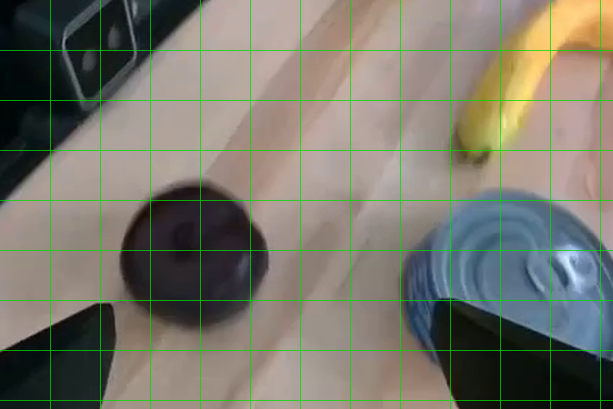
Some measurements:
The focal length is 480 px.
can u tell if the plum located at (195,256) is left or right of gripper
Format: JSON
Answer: {"answer": "left"}
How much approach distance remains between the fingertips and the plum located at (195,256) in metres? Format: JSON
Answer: {"answer_m": 0.057}
